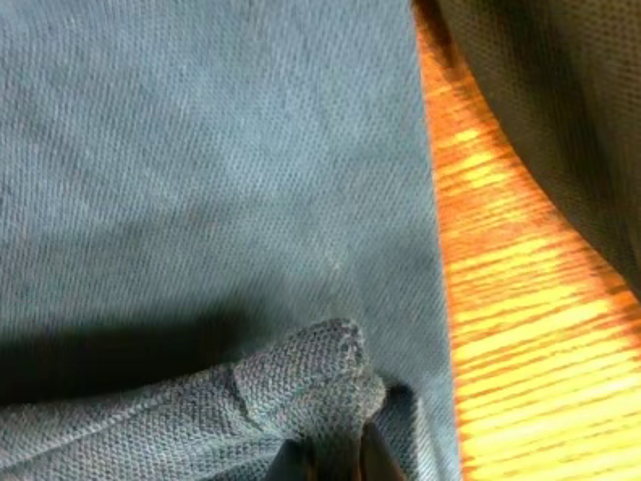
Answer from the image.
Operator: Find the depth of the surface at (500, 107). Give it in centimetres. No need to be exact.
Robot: 9 centimetres.
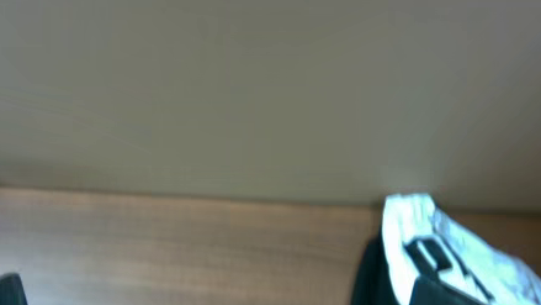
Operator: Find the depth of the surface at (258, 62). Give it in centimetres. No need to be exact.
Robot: 50 centimetres.
